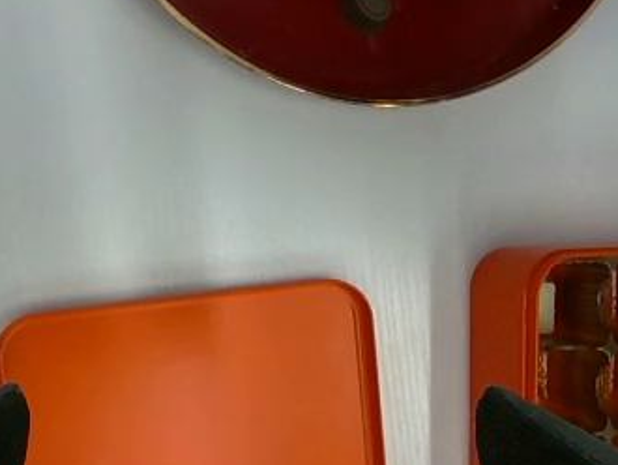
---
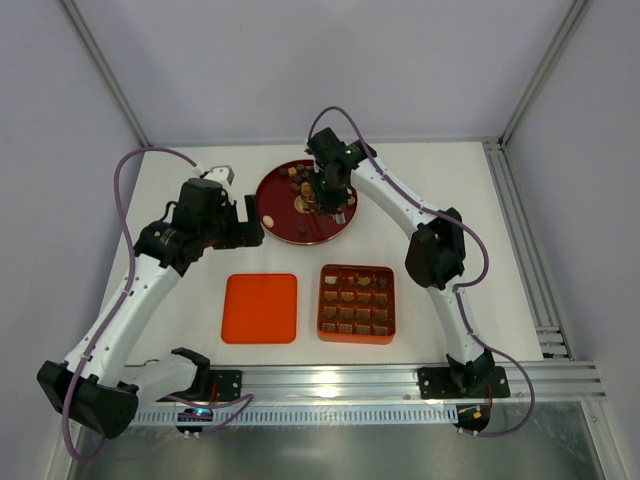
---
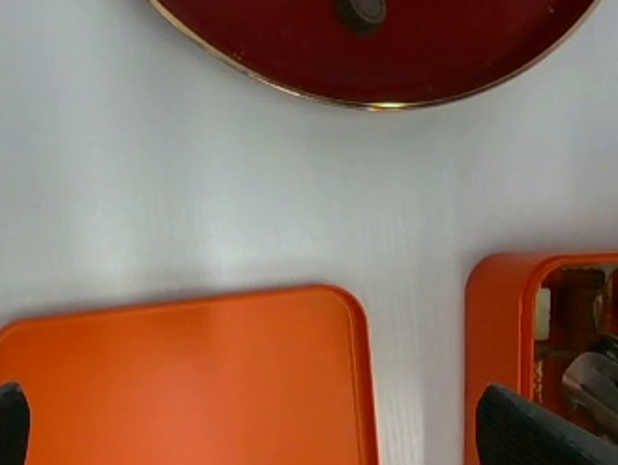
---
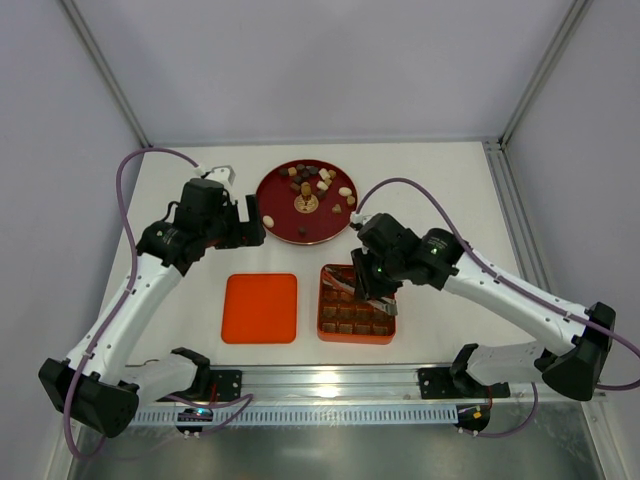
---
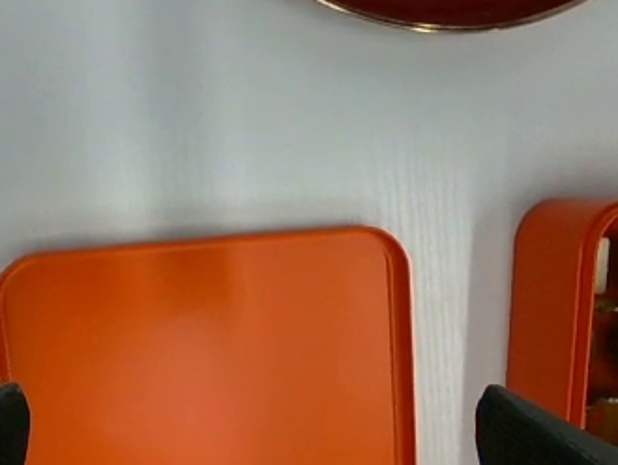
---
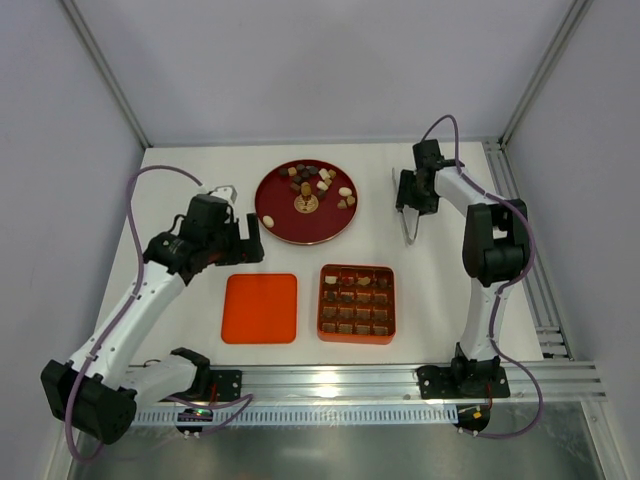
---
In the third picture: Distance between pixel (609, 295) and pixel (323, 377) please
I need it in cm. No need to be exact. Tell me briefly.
The 3D distance between pixel (609, 295) and pixel (323, 377) comes to 15 cm.
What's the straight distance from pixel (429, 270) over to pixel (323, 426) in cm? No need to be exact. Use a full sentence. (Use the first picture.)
The segment joining pixel (429, 270) and pixel (323, 426) has a length of 10 cm.
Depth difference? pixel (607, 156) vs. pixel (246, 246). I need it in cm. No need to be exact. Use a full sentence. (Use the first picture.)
Subtracting the depth of pixel (246, 246) from that of pixel (607, 156) gives 6 cm.
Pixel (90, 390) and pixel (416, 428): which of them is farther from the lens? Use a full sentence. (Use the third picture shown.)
Ranking pixel (90, 390) and pixel (416, 428) by depth, the farther comes out as pixel (416, 428).
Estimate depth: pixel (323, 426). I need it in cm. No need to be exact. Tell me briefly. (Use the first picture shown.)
The camera is separated from pixel (323, 426) by 37 cm.
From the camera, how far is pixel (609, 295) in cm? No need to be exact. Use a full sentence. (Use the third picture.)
Judging by eye, pixel (609, 295) is 37 cm from the camera.
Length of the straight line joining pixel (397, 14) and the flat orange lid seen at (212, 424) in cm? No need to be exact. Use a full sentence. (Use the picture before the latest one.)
Measured point to point, pixel (397, 14) and the flat orange lid seen at (212, 424) are 20 cm apart.
